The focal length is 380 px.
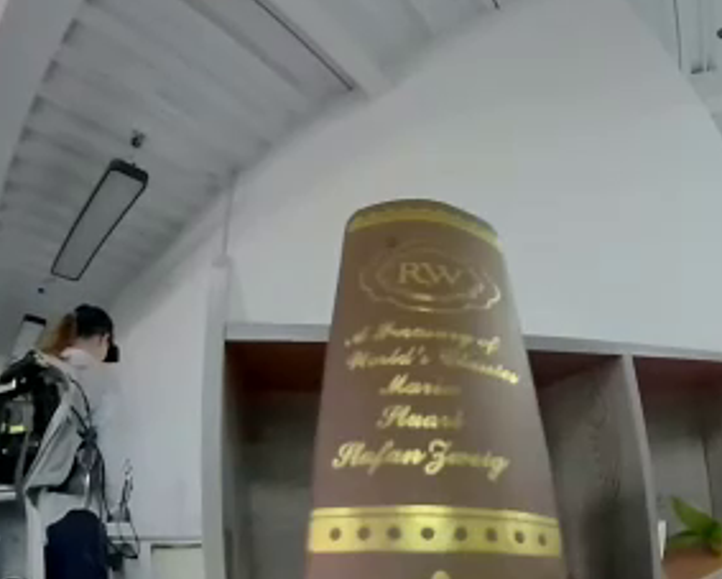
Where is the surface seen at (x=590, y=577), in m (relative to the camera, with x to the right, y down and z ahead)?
(0.208, 0.249, 0.241)

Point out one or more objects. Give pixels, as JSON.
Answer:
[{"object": "backpack", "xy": [52, 483]}]

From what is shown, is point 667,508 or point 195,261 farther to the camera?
point 195,261

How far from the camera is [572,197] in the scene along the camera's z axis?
0.91 meters

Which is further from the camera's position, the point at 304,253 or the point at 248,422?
the point at 304,253

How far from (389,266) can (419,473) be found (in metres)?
0.06

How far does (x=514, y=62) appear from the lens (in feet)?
4.02

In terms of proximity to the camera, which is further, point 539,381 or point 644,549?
point 539,381

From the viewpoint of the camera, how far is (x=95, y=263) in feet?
8.97

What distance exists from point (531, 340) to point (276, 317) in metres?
1.30

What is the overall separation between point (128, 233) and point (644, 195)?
2.81 metres

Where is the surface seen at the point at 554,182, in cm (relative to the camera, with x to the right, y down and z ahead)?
(49.7, -30.3, 96.3)

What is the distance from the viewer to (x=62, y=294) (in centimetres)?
301.0

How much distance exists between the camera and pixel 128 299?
2789mm

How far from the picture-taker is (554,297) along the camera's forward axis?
844mm

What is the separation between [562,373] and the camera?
0.32 m

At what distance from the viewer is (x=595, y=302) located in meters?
0.78

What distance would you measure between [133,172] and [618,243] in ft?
6.19
